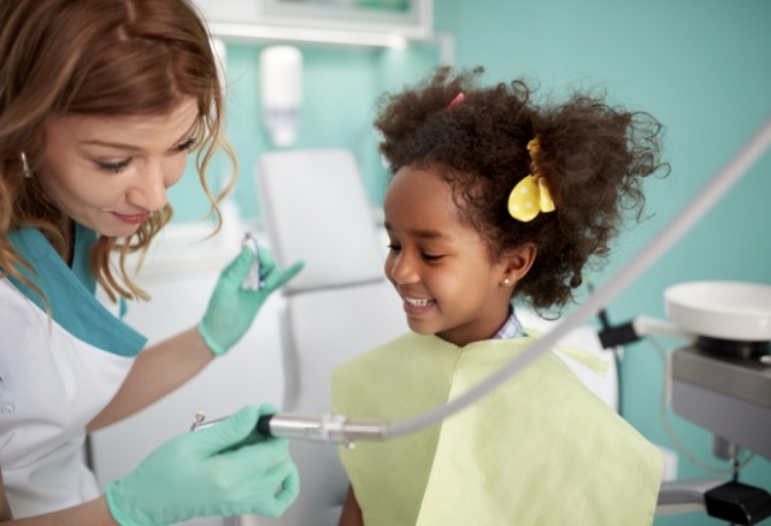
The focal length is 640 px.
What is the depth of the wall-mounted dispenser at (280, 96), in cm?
225.4
